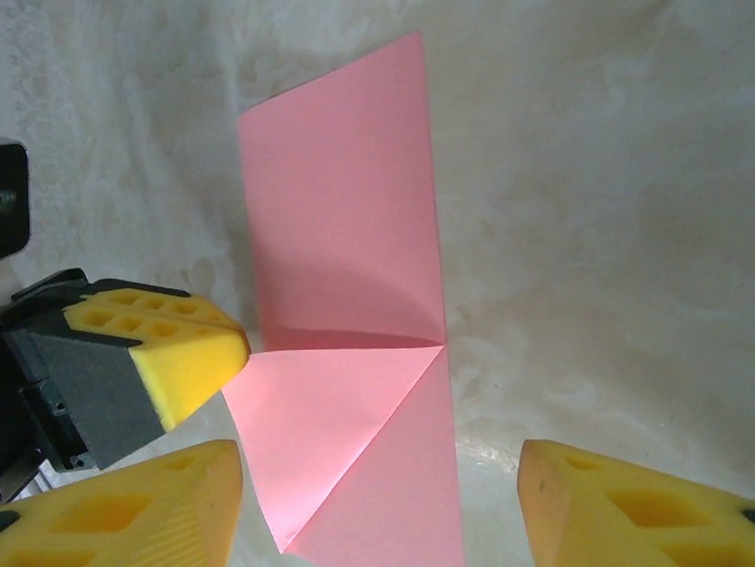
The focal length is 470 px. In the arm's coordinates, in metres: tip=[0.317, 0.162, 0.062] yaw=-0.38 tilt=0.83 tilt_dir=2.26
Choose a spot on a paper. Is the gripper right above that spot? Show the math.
Paper: pixel (342, 410)
Going straight down, the gripper lands at: (507, 402)
Error right in the image ≈ -0.066 m
Error up in the image ≈ -0.018 m
Image right, in the arm's axes = (cos(yaw), sin(yaw)) = (cos(-0.38), sin(-0.38)) = (0.929, -0.371)
Image up, in the arm's axes = (-sin(yaw), cos(yaw)) = (0.371, 0.929)
Move = error right * image right + error up * image up = -0.066 * (0.929, -0.371) + (-0.018) * (0.371, 0.929) = (-0.068, 0.008) m
New position = tip + move = (0.317, 0.162) + (-0.068, 0.008) = (0.249, 0.170) m
Length of the move = sqrt((-0.068)^2 + 0.008^2) = 0.068 m
Lined up (within 0.02 m)? 0.068 >= 0.02, so no
